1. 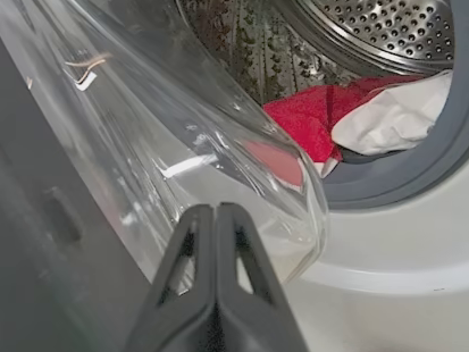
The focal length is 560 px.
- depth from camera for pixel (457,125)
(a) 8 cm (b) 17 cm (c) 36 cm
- c
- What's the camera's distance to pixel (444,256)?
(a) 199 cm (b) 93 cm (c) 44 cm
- c
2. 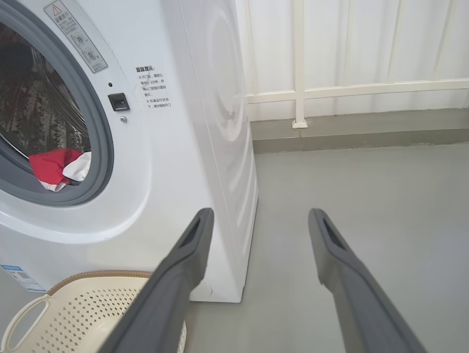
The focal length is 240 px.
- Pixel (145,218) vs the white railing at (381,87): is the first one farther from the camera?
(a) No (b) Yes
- a
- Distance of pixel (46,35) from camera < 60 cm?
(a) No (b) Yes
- b
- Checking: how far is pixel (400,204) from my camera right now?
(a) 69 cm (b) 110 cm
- a
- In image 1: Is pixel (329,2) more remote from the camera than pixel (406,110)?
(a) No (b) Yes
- b
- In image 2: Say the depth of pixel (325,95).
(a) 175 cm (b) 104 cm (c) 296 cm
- b
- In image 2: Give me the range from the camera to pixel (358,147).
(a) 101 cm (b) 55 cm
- a
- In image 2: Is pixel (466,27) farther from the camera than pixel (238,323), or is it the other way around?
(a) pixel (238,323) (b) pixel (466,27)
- b
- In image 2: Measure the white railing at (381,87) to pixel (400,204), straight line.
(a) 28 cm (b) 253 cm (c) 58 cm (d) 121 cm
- c
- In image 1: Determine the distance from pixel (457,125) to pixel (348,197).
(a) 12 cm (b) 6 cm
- a
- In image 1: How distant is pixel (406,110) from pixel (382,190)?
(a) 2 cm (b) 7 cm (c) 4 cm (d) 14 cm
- b
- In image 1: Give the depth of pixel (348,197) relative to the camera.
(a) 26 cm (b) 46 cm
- b
